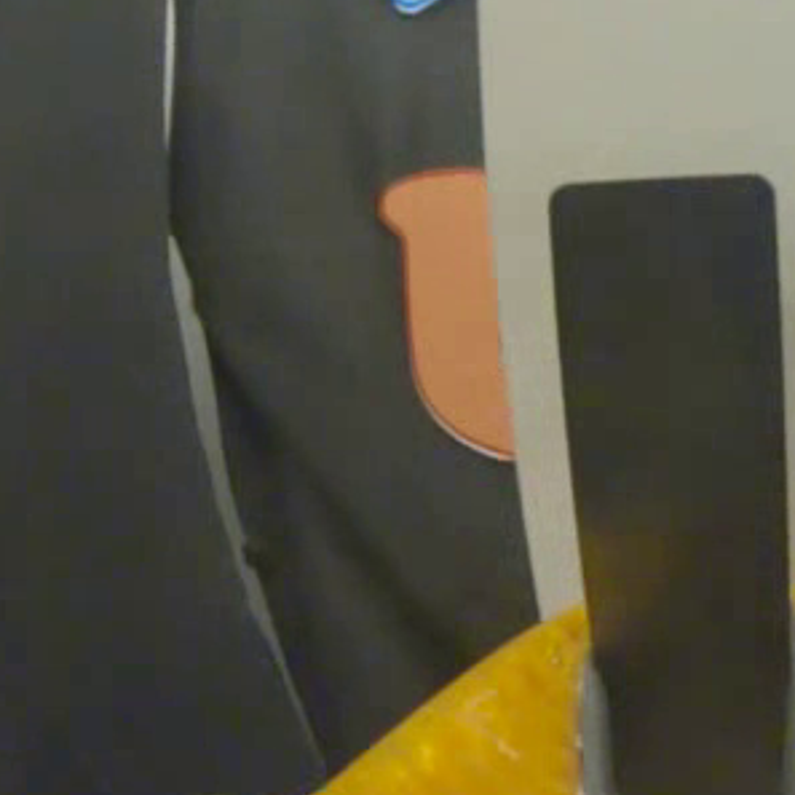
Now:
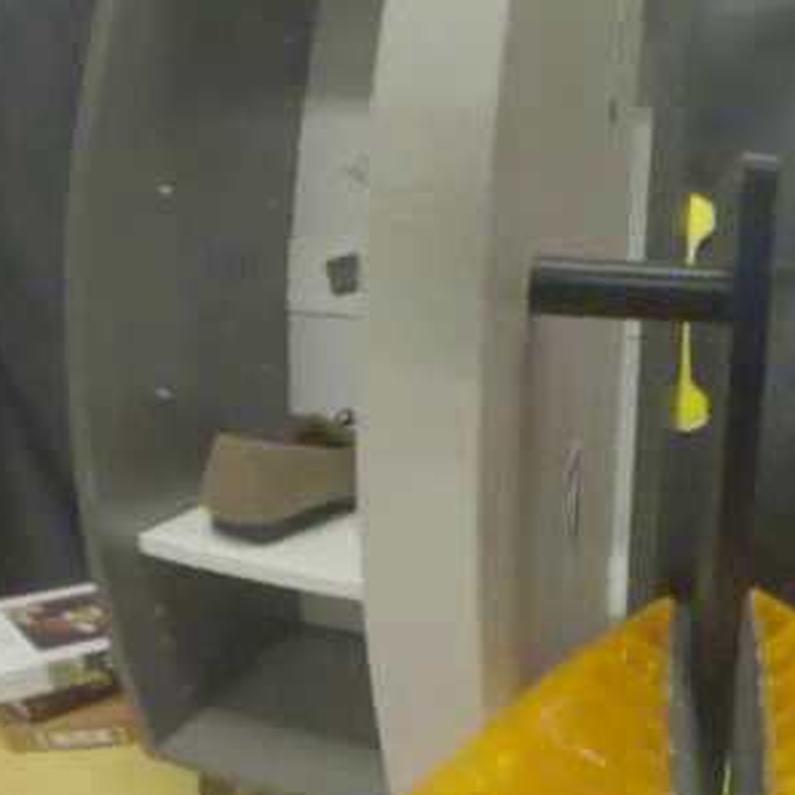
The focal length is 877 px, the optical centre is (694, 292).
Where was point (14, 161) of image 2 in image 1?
[254, 147]
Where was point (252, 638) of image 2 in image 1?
hidden
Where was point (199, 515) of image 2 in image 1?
hidden
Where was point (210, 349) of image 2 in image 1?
hidden
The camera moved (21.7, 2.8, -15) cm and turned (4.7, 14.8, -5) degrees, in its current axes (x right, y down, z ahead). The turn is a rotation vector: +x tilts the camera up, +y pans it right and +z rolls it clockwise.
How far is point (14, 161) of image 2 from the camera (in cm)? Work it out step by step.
Same point in image 1: (254, 147)
Lens distortion: too large to triangulate
Depth ≈ 92.3 cm
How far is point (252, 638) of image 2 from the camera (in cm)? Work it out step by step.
Same point in image 1: hidden, so can't triangulate
Depth ≈ 65.4 cm
